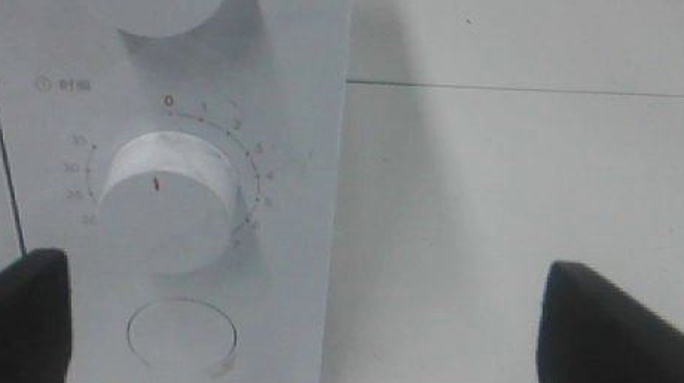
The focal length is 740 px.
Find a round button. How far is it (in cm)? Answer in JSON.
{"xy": [182, 339], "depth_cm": 23.7}
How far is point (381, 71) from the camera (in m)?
0.483
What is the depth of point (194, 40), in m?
0.181
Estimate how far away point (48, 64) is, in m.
0.182
